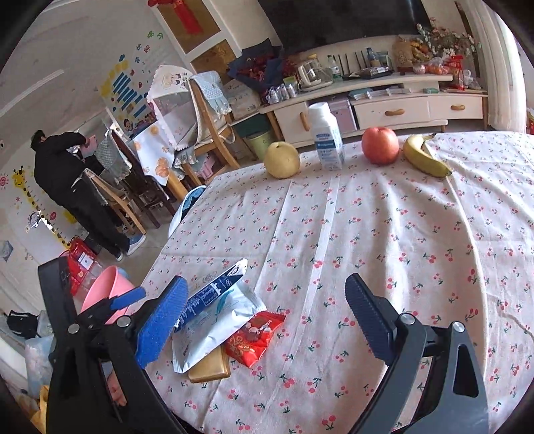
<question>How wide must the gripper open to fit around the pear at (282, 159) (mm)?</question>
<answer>78 mm</answer>
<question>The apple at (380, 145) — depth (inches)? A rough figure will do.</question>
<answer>12 in</answer>
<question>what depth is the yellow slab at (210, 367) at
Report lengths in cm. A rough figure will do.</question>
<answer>19 cm</answer>
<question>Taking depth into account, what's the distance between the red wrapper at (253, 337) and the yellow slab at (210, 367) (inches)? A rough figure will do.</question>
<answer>3 in</answer>
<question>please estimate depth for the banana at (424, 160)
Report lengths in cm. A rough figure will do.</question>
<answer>27 cm</answer>
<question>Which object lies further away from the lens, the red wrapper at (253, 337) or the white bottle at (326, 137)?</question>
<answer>the white bottle</answer>
